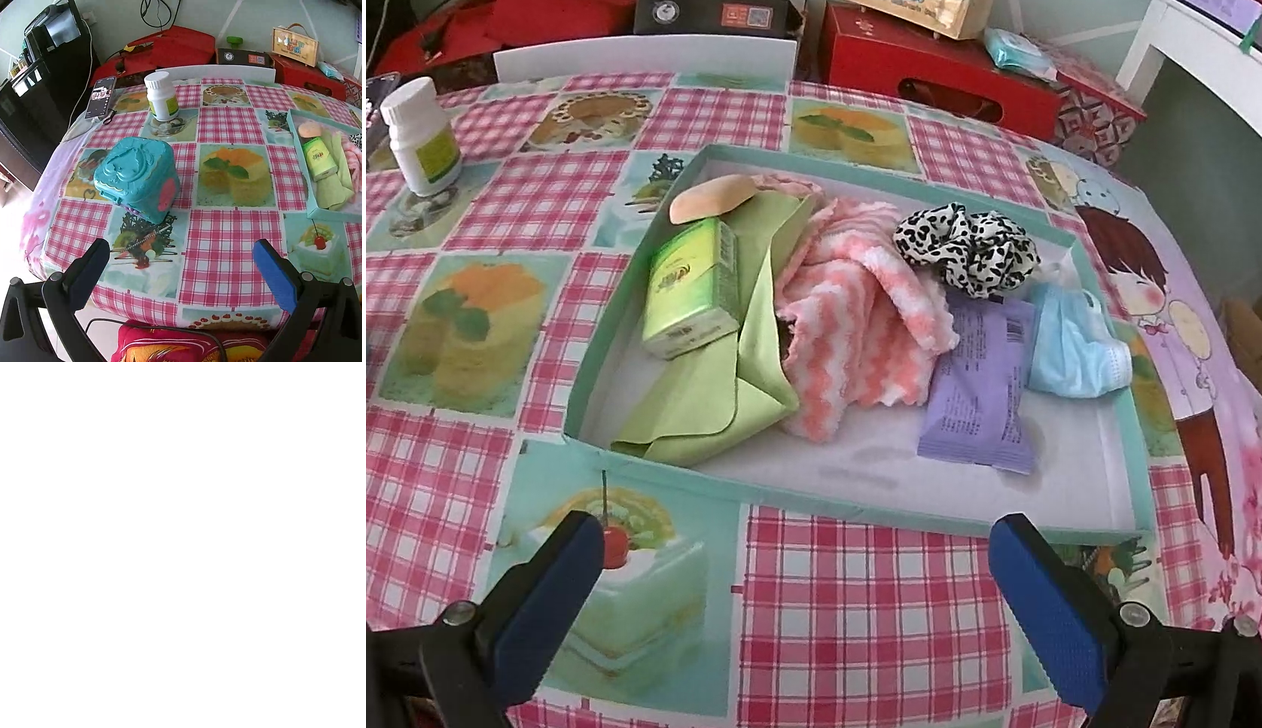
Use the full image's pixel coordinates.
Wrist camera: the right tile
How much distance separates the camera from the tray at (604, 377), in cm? Depth: 20.9 cm.
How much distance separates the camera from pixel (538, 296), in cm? Depth: 23.8 cm.
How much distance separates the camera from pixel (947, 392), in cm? Depth: 22.4 cm.
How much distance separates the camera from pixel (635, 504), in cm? Depth: 18.7 cm.
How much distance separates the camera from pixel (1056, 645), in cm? Depth: 6.7 cm.
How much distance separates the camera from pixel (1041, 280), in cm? Depth: 29.1 cm.
